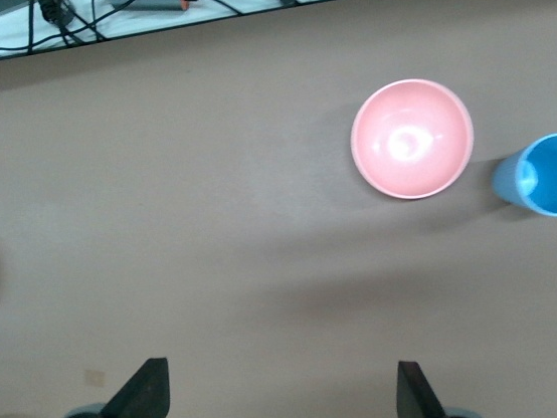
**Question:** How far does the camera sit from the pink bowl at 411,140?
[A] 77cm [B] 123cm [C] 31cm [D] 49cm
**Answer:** [D]

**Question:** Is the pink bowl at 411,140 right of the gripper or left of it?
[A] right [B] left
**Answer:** [A]

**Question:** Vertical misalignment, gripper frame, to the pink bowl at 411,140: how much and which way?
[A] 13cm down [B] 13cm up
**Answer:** [B]

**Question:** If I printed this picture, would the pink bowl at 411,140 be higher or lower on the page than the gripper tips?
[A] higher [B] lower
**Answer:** [A]

